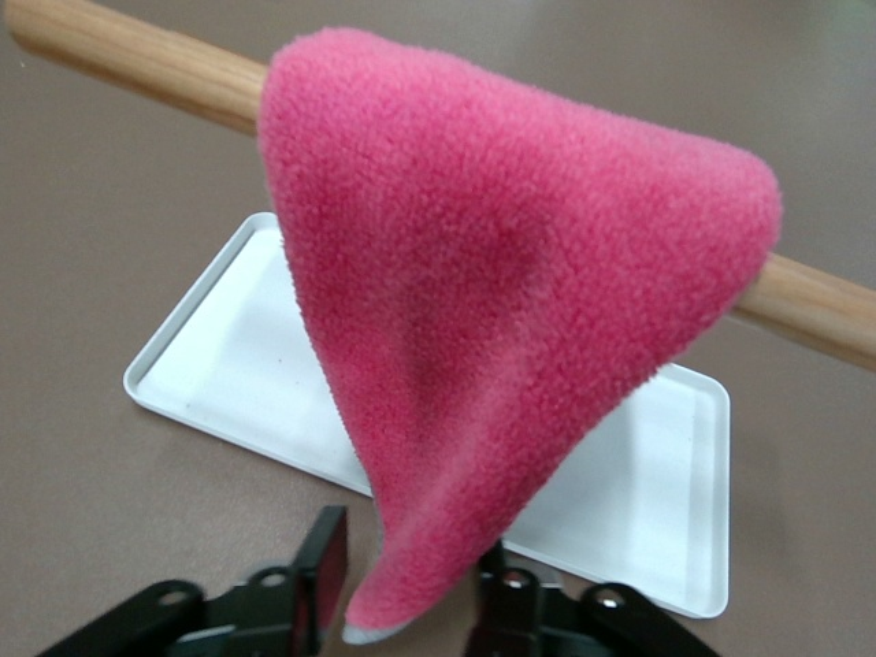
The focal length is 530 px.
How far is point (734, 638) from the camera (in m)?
0.192
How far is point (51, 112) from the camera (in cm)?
27.7
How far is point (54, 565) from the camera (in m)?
0.169
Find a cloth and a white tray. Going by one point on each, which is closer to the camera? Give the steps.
Cloth: at (507, 314), depth: about 10.2 cm
White tray: at (226, 362), depth: about 21.5 cm
Depths: 10.2 < 21.5
Closer: cloth
